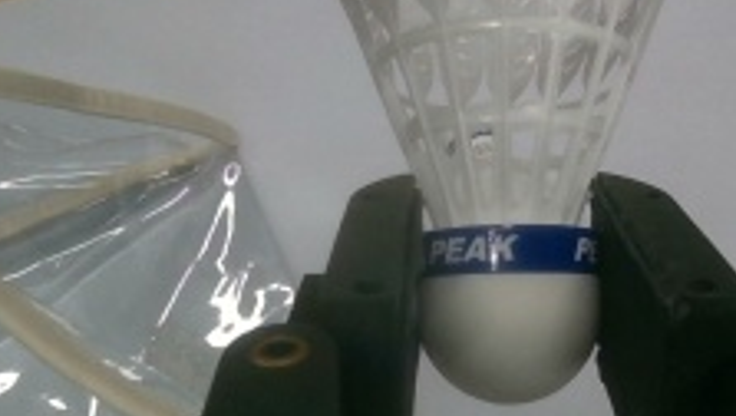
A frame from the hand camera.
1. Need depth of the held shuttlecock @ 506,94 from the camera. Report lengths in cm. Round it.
Roughly 7 cm.
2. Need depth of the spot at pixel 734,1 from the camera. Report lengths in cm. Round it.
Roughly 43 cm.
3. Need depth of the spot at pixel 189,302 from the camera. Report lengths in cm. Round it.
Roughly 33 cm.
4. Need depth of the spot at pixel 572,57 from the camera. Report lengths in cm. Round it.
Roughly 7 cm.
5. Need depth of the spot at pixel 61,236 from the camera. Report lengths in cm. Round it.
Roughly 33 cm.
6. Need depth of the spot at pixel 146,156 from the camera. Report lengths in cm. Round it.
Roughly 34 cm.
